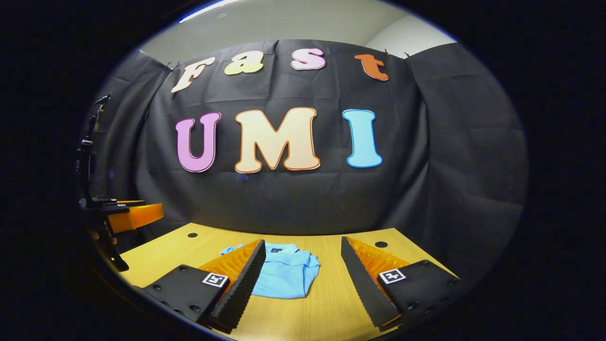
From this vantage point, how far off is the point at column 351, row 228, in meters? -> Its depth is about 0.638 m.
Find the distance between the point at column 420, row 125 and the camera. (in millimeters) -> Approximately 639 mm.
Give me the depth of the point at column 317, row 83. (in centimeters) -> It's 61.2 cm away.
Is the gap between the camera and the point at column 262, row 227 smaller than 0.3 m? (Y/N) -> N
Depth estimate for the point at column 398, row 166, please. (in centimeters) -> About 62.3 cm.
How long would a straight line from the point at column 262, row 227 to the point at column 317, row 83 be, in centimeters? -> Roughly 81.4 cm.
